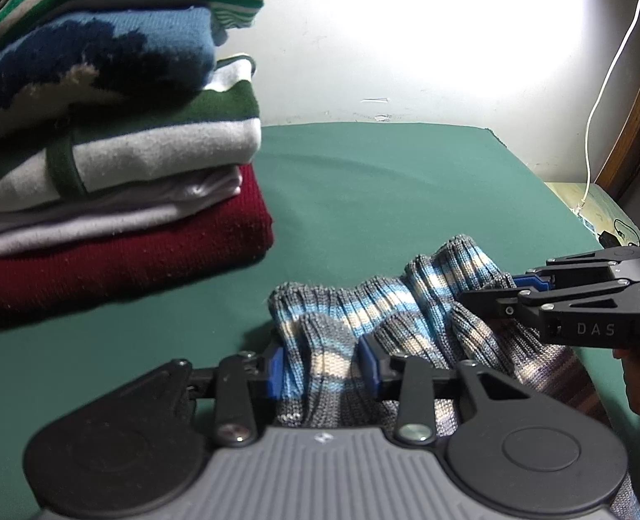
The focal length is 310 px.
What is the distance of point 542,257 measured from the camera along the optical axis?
0.854 ft

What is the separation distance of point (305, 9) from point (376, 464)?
1.309 ft

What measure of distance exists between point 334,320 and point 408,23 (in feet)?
1.324

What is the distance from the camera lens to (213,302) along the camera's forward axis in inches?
7.42

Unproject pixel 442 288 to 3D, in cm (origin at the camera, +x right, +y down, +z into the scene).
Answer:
(7.9, 1.8, 19.1)

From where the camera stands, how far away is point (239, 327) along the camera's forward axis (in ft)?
0.588

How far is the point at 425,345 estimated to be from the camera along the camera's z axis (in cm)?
15.4

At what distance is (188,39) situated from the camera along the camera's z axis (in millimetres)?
111

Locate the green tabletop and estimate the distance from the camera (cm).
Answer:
(378, 191), 29.2 cm

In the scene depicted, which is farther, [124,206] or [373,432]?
[124,206]

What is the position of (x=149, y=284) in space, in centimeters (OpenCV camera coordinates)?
(-10.9, 1.5, 17.8)

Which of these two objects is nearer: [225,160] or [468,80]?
[225,160]

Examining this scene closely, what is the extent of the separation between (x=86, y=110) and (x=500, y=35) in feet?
1.869

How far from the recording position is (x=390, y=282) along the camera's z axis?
19.9cm

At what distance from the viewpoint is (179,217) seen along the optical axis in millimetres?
171

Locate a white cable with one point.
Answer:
[588,133]

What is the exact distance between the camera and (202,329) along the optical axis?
0.572 feet

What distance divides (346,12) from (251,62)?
0.208 meters

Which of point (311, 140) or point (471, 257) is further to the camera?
point (311, 140)
